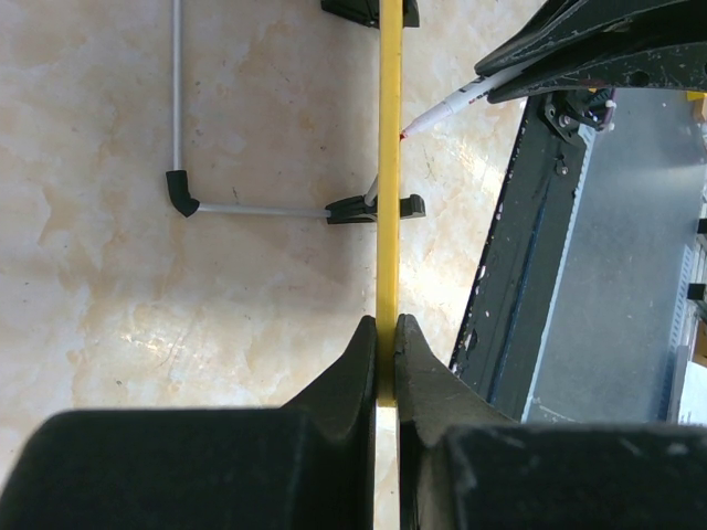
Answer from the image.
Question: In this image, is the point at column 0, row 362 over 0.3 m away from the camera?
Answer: No.

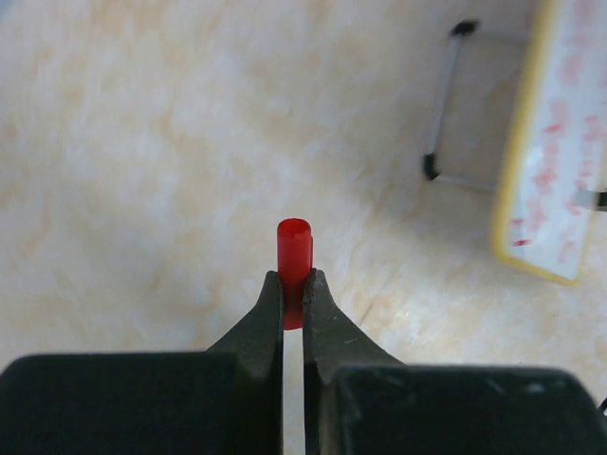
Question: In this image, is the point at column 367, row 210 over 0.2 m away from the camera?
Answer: Yes.

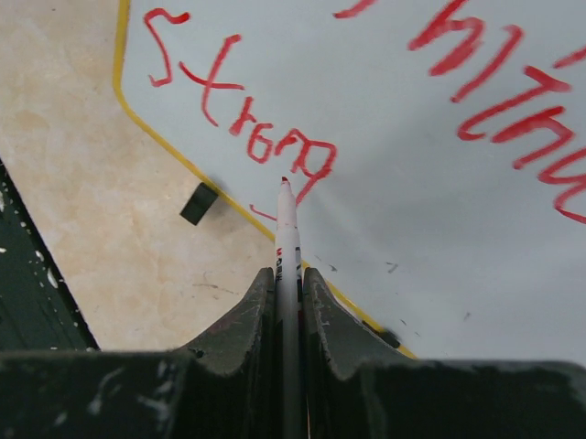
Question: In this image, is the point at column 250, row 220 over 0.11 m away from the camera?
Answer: Yes.

